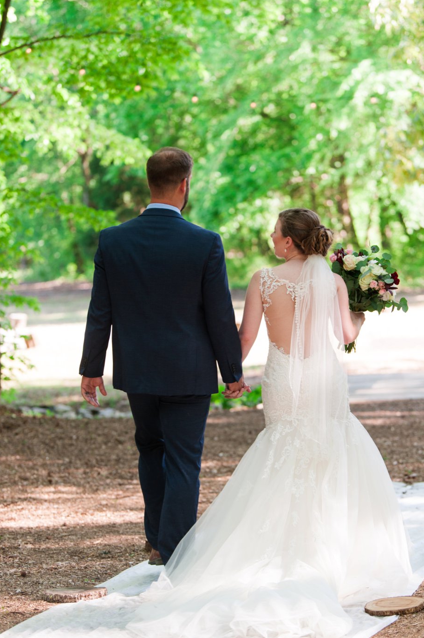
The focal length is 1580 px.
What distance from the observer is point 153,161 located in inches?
301

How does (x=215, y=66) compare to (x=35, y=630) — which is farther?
(x=215, y=66)

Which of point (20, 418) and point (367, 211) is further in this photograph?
point (367, 211)

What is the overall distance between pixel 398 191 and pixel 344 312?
32.7 m

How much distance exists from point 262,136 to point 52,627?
1829 inches

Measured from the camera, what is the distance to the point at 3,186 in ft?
65.8

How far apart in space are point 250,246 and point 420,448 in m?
52.0

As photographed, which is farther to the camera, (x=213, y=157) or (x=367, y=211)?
(x=367, y=211)

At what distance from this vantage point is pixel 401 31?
19.9 metres

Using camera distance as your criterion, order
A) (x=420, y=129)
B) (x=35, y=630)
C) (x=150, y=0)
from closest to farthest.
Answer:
(x=35, y=630) < (x=150, y=0) < (x=420, y=129)

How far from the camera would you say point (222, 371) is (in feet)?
25.3

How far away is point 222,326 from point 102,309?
62 cm

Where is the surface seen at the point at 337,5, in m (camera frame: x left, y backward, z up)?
(-3.25, -40.70, 8.08)

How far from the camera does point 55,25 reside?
53.9ft

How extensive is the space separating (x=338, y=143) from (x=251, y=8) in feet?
74.6

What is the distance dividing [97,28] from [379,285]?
392 inches

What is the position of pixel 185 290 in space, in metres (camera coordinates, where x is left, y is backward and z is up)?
(0.13, -7.51, 0.14)

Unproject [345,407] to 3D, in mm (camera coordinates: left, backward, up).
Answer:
(-683, -8095, -453)

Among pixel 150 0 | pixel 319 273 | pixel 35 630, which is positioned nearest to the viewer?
pixel 35 630

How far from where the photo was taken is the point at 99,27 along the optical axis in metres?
17.8

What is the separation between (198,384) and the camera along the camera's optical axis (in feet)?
24.7

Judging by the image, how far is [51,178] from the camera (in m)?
69.2

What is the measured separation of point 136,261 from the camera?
7566 millimetres
